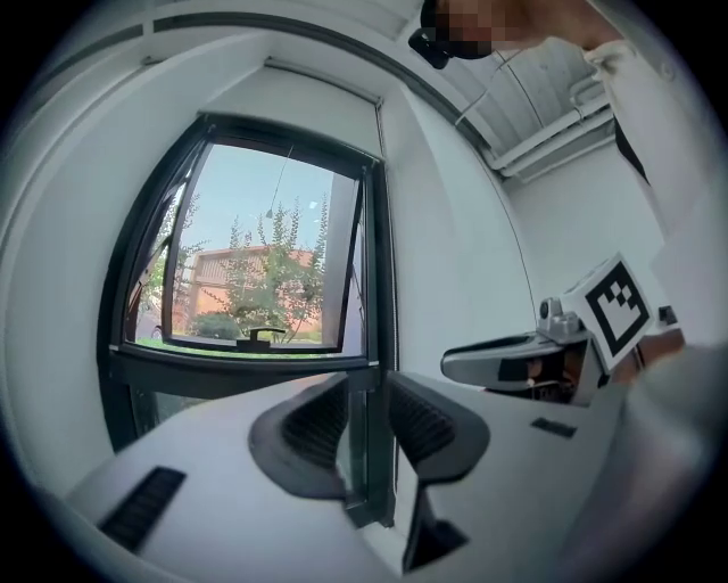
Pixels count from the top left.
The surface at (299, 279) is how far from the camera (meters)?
Around 0.611 m.

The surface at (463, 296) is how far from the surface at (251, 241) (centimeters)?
65.4 cm or so.

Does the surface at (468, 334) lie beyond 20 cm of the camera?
yes

